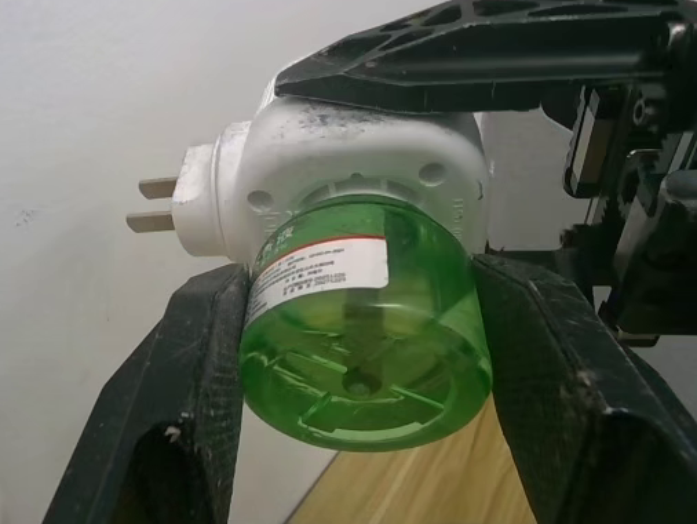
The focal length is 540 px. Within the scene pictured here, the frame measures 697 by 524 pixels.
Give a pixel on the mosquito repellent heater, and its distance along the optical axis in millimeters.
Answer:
(347, 167), 99 millimeters

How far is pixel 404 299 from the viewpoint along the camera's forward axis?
0.271 ft

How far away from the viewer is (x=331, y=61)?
101 millimetres

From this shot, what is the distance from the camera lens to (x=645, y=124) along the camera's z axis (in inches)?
4.28

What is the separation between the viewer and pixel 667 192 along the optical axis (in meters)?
0.105

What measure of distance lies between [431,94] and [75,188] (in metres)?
0.193

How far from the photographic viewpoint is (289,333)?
0.086 metres

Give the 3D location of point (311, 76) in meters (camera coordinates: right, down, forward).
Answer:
(-0.007, -0.034, 0.099)

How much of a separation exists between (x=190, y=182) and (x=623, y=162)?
94mm

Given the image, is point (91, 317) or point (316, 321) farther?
point (91, 317)

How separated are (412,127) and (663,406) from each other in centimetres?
5.8

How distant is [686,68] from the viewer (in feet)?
0.311

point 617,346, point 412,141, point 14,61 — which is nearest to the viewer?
point 617,346

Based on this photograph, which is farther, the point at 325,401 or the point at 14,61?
the point at 14,61

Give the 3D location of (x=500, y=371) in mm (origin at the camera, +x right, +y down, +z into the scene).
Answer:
(24, 17, 89)

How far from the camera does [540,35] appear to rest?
9.5 cm

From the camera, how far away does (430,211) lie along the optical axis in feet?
0.346

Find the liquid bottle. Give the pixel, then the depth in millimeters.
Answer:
[364, 334], 85 millimeters
